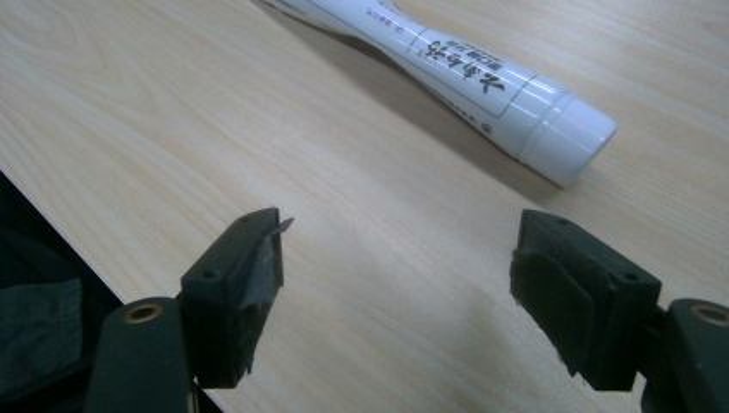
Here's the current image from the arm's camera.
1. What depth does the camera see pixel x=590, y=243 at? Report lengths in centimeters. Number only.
7.5
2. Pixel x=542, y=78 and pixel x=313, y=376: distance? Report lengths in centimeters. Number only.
13.0
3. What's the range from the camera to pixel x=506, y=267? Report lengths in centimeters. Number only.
13.5
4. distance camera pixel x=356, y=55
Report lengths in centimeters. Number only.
18.6
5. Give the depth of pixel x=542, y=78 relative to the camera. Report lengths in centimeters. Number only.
13.3
